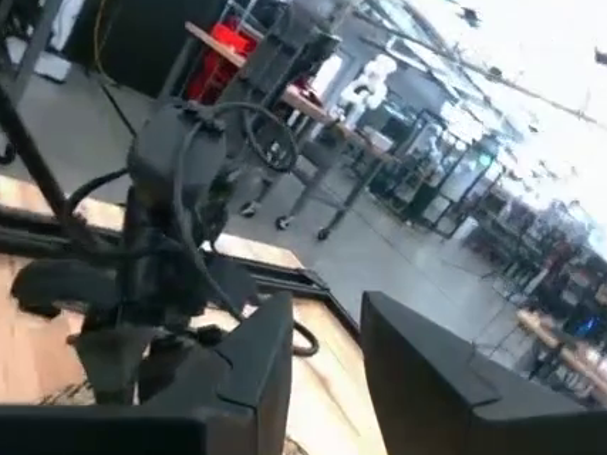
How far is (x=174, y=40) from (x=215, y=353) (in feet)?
14.01

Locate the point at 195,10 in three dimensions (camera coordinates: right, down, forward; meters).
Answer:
(-0.908, -1.815, 3.838)

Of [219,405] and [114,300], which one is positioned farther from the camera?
[114,300]

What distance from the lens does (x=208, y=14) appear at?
12.754 ft

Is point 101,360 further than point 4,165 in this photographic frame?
No

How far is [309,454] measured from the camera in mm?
531

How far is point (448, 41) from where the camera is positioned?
4.11 meters

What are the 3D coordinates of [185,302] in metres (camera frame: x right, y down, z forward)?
(-0.086, 0.054, 0.334)

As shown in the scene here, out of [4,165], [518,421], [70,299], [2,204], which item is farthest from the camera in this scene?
[4,165]

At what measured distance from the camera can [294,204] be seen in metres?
3.89

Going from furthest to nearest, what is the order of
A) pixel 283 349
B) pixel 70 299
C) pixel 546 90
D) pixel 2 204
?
pixel 546 90 > pixel 2 204 > pixel 70 299 > pixel 283 349

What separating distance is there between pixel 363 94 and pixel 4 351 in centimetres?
336.0

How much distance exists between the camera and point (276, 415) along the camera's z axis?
0.07 metres

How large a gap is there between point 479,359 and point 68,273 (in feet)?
0.89

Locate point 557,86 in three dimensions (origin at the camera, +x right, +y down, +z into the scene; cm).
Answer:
(204.5, -114.0, 380.5)

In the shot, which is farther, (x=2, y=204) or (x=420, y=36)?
(x=420, y=36)

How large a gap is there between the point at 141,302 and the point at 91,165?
2.65m

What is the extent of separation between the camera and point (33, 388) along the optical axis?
40.0 centimetres

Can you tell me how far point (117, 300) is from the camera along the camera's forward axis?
0.31 meters

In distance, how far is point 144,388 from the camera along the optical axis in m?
0.33

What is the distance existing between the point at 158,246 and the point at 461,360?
0.912 feet

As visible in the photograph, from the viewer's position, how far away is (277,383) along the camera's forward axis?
0.07 m

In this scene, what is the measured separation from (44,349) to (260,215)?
122.55 inches
